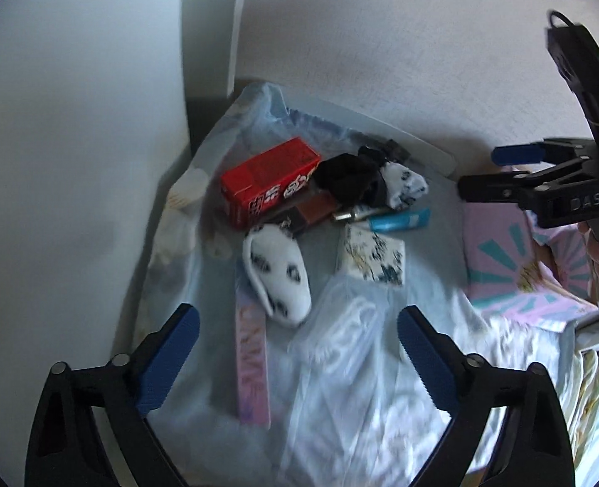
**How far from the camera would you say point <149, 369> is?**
0.06 m

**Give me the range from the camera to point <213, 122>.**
0.29 m

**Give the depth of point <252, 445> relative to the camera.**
0.16 m

